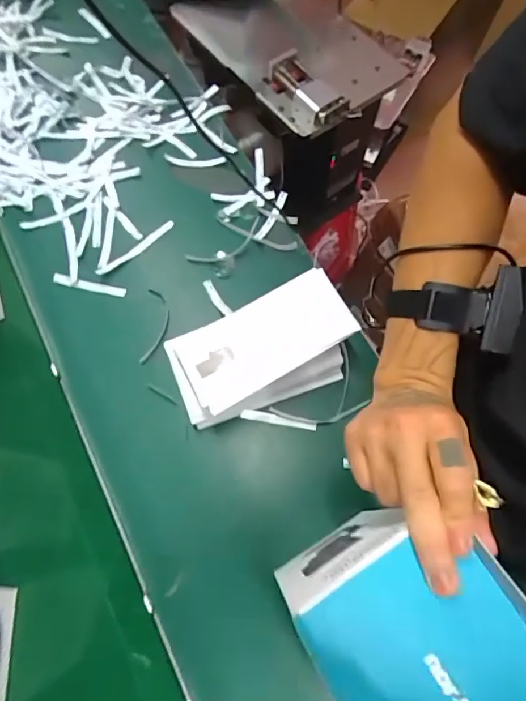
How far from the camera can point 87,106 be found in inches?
26.14

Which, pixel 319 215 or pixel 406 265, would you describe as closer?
pixel 406 265

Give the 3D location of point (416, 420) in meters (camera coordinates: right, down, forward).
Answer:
(0.095, 0.043, 0.277)

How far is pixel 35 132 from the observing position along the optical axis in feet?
2.081

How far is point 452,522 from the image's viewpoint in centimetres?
25.5

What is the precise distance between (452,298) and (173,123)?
0.523m

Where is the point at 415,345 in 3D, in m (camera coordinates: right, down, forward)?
(0.114, -0.004, 0.337)

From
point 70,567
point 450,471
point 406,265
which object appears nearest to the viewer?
point 450,471

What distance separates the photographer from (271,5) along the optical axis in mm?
721

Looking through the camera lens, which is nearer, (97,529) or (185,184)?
(97,529)

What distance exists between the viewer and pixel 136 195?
613 millimetres

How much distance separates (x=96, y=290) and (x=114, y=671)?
1.468 feet

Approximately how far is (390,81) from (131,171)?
0.402 metres

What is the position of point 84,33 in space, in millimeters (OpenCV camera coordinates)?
(-283, -504, 712)

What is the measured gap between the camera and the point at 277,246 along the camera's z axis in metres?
0.594

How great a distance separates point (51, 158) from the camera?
0.641m

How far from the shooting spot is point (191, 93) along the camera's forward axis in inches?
26.28

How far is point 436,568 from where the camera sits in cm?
24.7

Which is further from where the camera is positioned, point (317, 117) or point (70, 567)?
point (317, 117)

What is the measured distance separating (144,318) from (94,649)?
0.388m

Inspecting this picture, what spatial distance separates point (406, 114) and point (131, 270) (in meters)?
1.298

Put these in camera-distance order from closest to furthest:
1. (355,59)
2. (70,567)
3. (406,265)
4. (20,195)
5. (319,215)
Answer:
(406,265) < (70,567) < (20,195) < (355,59) < (319,215)

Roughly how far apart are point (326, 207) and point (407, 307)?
647mm
